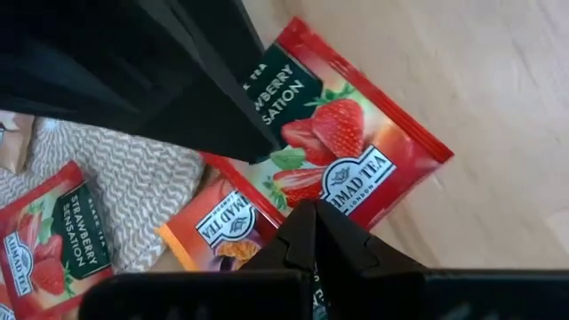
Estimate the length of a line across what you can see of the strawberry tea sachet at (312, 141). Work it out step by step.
Real span ~ 7.3 cm
Edges: (245, 83), (388, 208)
Span in the image = sqrt((388 - 245)**2 + (208 - 83)**2) = 190 px
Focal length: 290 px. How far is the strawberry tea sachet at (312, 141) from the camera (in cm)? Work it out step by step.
Depth = focal length * real span / span in the image = 290 * 7.3 / 190 = 11.1 cm
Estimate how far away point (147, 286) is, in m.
0.034
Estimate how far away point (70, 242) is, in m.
0.140
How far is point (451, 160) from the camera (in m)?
0.100
